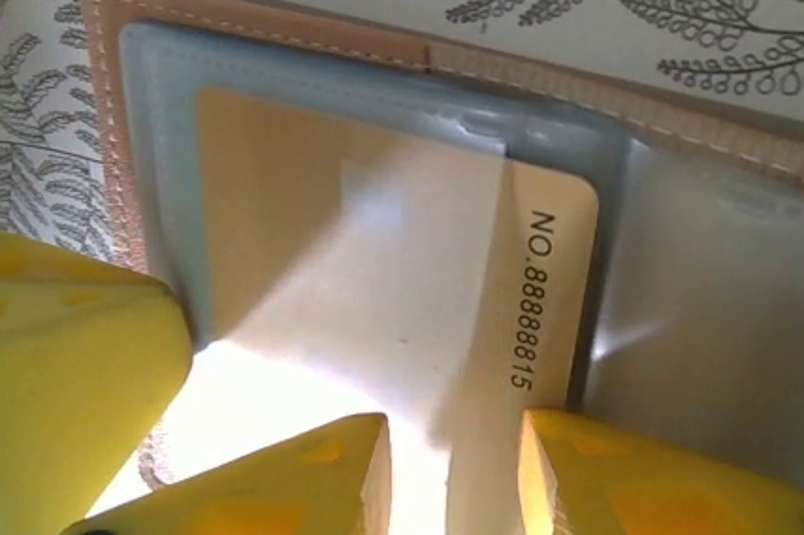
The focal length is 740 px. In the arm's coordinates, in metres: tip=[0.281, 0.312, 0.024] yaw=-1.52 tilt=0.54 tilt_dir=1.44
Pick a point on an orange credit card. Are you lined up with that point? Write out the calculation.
Orange credit card: pixel (296, 223)
Spot straight below the gripper: (474, 431)
Gap right in the image ≈ -0.027 m
Gap up in the image ≈ 0.025 m
Image right, in the arm's axes = (cos(yaw), sin(yaw)) = (cos(-1.52), sin(-1.52)) = (0.051, -0.999)
Image up, in the arm's axes = (-sin(yaw), cos(yaw)) = (0.999, 0.051)
Move = gap right * image right + gap up * image up = -0.027 * (0.051, -0.999) + 0.025 * (0.999, 0.051) = (0.024, 0.028) m
New position = tip + move = (0.281, 0.312) + (0.024, 0.028) = (0.305, 0.340) m
Distance to move = sqrt(0.024^2 + 0.028^2) = 0.037 m
Lined up (within 0.02 m)? 0.037 >= 0.02, so no
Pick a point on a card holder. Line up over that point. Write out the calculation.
Card holder: pixel (277, 23)
Spot straight below the gripper: (474, 431)
Gap right in the image ≈ -0.031 m
Gap up in the image ≈ 0.051 m
Image right, in the arm's axes = (cos(yaw), sin(yaw)) = (cos(-1.52), sin(-1.52)) = (0.051, -0.999)
Image up, in the arm's axes = (-sin(yaw), cos(yaw)) = (0.999, 0.051)
Move = gap right * image right + gap up * image up = -0.031 * (0.051, -0.999) + 0.051 * (0.999, 0.051) = (0.049, 0.034) m
New position = tip + move = (0.281, 0.312) + (0.049, 0.034) = (0.330, 0.346) m
Distance to move = sqrt(0.049^2 + 0.034^2) = 0.060 m
Lined up before moving (within 0.02 m)? 0.060 >= 0.02, so no
